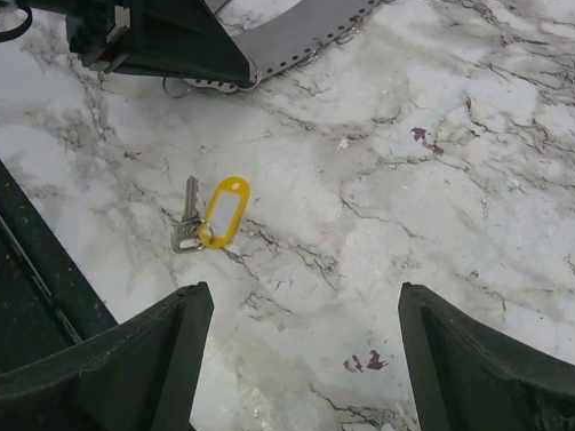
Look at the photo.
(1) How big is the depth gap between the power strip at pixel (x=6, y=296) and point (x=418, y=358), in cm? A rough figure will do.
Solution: Power strip not found
(2) Which object, the worktop at pixel (x=498, y=133) or point (x=356, y=29), has more distance to the camera?
Solution: point (x=356, y=29)
